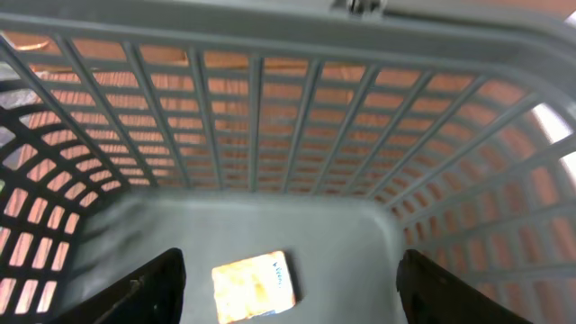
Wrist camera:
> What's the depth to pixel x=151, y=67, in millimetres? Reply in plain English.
The distance from the camera to pixel x=151, y=67 is 168 millimetres.
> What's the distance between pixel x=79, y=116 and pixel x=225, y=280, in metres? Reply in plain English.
Pixel x=225, y=280 lies at a distance from pixel x=79, y=116 of about 0.190 metres.
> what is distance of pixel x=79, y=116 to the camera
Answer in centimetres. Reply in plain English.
Pixel x=79, y=116 lies at roughly 21.5 centimetres from the camera.
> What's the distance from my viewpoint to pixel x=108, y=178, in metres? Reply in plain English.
The range from the camera to pixel x=108, y=178 is 0.305 metres.
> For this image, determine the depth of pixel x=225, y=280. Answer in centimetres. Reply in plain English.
The camera is separated from pixel x=225, y=280 by 28.6 centimetres.
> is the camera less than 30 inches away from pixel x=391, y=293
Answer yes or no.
Yes
